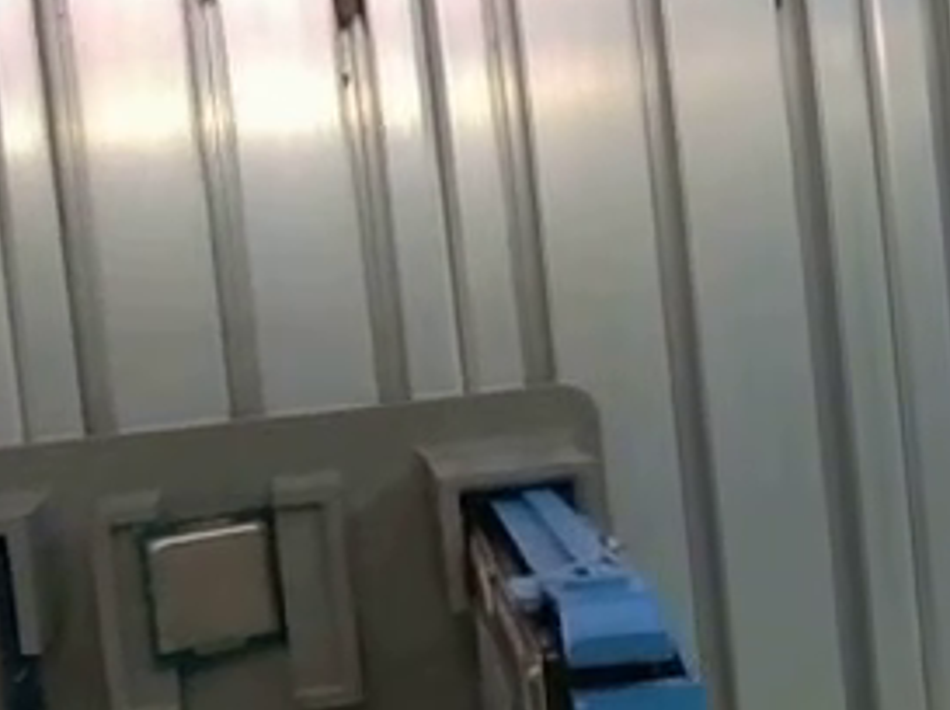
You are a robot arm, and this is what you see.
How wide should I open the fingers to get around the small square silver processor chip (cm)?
3.2
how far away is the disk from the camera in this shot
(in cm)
21.3
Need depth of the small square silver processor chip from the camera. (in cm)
35.6
